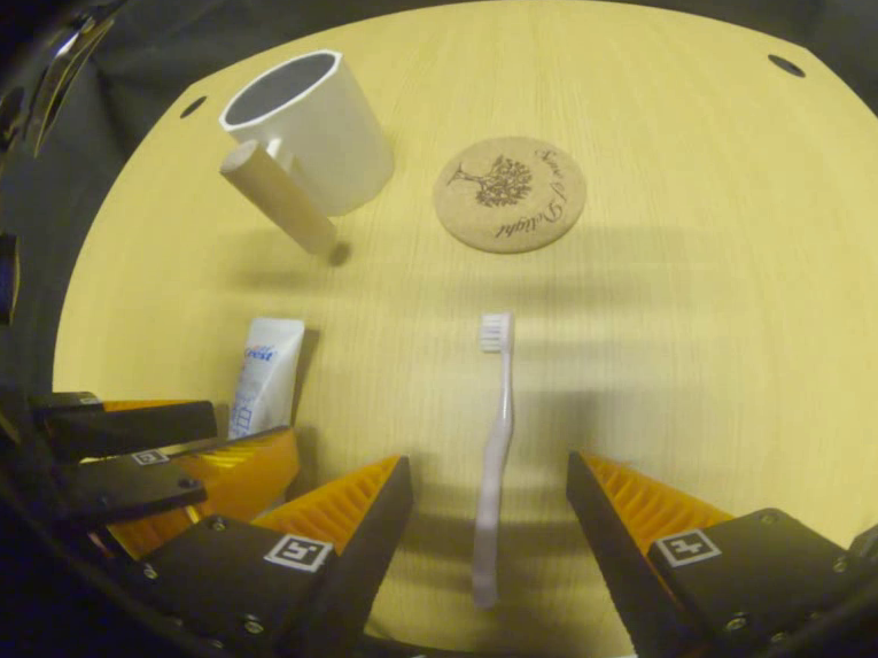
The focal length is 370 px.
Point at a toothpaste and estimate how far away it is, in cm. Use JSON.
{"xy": [276, 334], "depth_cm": 15.2}
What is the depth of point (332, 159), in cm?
15.4
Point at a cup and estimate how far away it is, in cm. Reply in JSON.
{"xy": [301, 114], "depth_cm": 12.2}
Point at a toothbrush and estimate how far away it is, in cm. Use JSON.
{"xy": [495, 334], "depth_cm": 16.0}
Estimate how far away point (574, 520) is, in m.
0.130
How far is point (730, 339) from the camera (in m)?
0.148
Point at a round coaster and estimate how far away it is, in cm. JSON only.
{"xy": [510, 183], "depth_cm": 18.4}
